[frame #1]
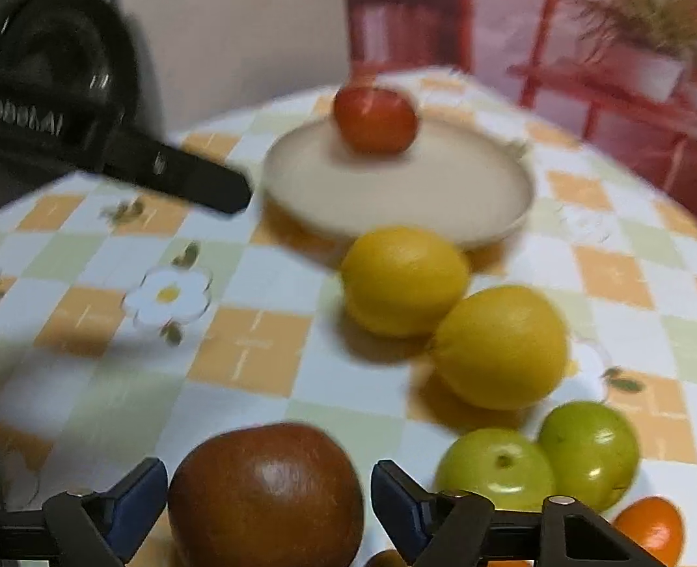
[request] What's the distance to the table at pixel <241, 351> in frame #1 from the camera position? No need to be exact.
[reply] 253 millimetres
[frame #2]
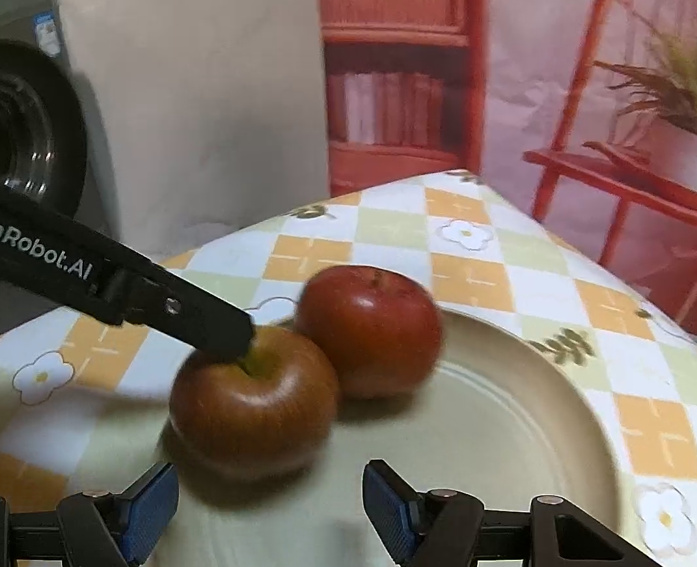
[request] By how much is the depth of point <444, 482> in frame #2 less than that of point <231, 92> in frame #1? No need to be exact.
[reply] 1018 millimetres
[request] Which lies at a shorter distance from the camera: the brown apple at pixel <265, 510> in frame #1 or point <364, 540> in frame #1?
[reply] The brown apple at pixel <265, 510> in frame #1
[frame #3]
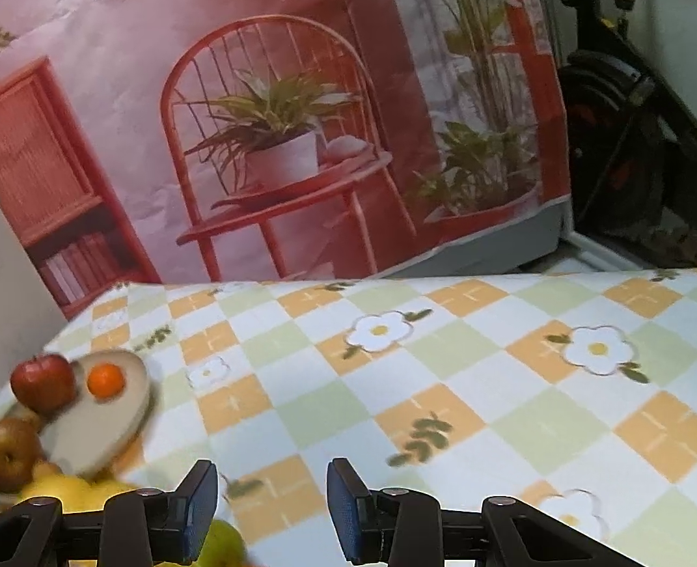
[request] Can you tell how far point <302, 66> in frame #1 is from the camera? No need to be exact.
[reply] 1126 millimetres
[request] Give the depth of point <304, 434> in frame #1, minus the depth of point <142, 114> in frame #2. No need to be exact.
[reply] -869 millimetres
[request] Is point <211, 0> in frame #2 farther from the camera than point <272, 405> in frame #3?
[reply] Yes
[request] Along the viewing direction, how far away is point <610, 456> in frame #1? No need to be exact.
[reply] 168 millimetres
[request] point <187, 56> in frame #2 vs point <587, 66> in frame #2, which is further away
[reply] Point <187, 56> in frame #2
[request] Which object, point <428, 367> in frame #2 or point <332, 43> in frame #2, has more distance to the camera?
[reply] Point <332, 43> in frame #2
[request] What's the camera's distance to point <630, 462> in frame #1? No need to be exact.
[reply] 168 millimetres
